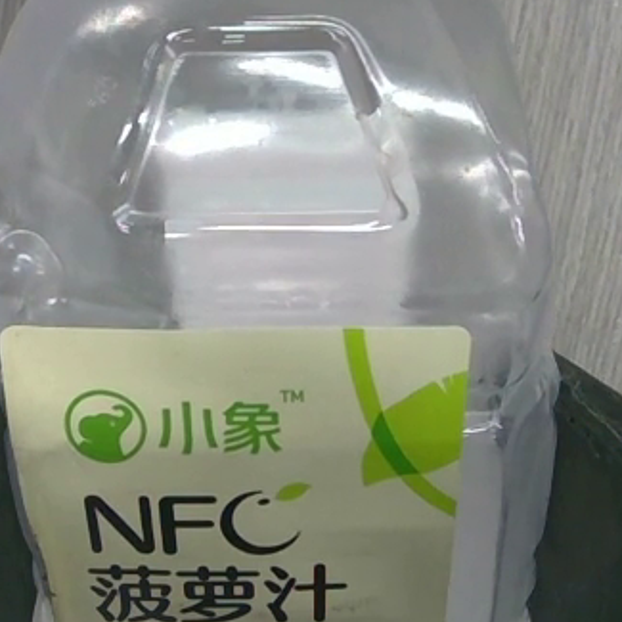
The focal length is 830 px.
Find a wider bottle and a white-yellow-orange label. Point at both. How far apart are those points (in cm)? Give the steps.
Wider bottle: pixel (257, 226), depth ~ 8.5 cm
White-yellow-orange label: pixel (242, 454), depth ~ 9.2 cm
Offset in the image plane ~ 2.5 cm
Depth offset = 9.2 - 8.5 = 0.7 cm
Straight-line distance = sqrt(offset in the image plane**2 + depth offset**2) = sqrt(2.5**2 + 0.7**2) = 2.6 cm
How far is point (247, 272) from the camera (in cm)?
8.6
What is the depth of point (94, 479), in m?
0.094
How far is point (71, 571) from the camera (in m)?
0.099
